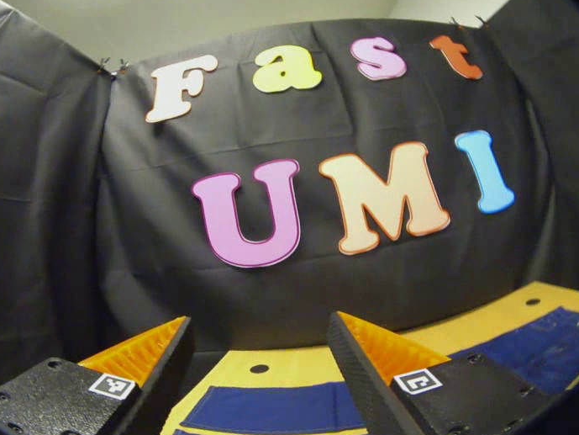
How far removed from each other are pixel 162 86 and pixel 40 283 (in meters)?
0.84

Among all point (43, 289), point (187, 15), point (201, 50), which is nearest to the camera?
point (43, 289)

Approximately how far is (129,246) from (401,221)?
0.83m

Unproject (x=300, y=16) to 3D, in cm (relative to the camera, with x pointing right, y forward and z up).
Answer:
(11.0, 116.6, 133.0)

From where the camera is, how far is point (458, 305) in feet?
2.22

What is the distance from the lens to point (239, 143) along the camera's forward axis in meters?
0.74

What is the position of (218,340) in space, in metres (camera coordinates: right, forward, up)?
(-0.223, 0.791, -0.469)

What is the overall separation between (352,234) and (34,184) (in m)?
0.90

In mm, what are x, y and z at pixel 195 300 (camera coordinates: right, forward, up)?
(-279, 748, -292)

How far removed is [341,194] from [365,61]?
1.825ft

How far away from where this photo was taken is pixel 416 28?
0.78 metres

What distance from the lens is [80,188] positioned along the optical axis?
25.72 inches

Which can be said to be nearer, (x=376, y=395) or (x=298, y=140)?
(x=376, y=395)

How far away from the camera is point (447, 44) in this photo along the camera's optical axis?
2.538 feet

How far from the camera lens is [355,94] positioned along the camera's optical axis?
749 millimetres

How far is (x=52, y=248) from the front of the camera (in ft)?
1.69

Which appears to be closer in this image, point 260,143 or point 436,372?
point 436,372

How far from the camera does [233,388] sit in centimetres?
52.1

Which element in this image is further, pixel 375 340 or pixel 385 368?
pixel 375 340

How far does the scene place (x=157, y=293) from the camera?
75.8cm

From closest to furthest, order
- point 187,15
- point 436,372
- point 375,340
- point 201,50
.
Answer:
point 436,372, point 375,340, point 201,50, point 187,15

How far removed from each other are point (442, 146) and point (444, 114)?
14.3 centimetres

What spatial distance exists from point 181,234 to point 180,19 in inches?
54.40
